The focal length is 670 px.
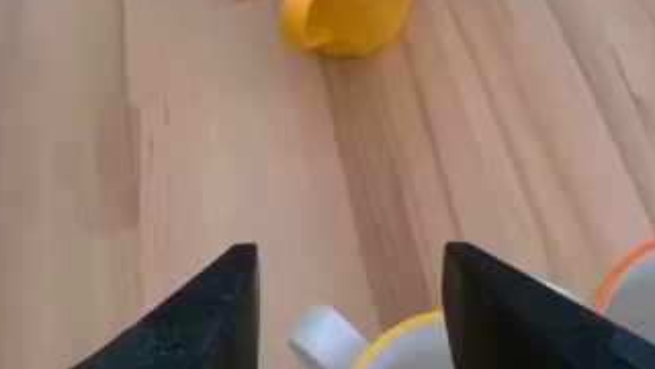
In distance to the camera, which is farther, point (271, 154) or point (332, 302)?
point (271, 154)

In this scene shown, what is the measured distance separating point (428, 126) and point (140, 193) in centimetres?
16.3

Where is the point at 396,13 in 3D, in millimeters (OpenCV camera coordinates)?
(38, -95, 365)

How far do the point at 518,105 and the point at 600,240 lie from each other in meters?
0.086

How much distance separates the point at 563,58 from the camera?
38.7cm

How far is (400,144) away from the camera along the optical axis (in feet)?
1.201

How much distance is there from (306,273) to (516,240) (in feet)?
0.356

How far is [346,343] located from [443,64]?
21.2cm

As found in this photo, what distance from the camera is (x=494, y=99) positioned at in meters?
0.376

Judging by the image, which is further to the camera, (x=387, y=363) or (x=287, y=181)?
(x=287, y=181)

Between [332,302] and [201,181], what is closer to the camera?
[332,302]

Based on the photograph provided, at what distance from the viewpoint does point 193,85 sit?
0.386 m

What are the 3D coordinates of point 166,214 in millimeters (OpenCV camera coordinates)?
(-86, 16, 352)

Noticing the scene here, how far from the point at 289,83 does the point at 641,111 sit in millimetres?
198

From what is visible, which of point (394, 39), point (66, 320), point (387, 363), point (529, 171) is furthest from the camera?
point (394, 39)

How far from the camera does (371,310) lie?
0.329 meters

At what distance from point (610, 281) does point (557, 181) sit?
0.449 feet

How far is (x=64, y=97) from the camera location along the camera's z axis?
38.5 centimetres

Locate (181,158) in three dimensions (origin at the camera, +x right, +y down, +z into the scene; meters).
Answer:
(-0.082, -0.014, 0.366)

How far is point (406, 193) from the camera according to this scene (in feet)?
1.161

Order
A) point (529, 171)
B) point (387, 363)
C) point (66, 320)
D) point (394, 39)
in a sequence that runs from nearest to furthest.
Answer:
point (387, 363), point (66, 320), point (529, 171), point (394, 39)

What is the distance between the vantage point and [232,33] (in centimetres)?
40.1

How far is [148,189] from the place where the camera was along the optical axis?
0.358 metres
